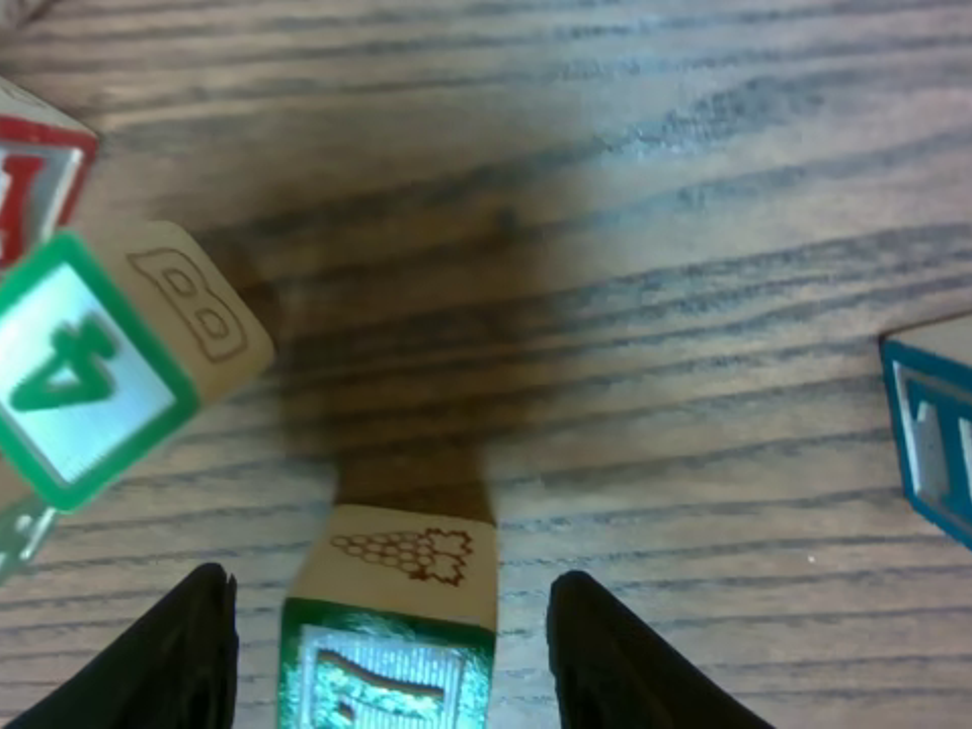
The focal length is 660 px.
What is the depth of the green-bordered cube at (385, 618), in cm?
9.0
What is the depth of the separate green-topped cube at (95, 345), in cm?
8.5
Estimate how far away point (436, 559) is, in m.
0.101
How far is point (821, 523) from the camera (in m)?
0.108
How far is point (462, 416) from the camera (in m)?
0.112
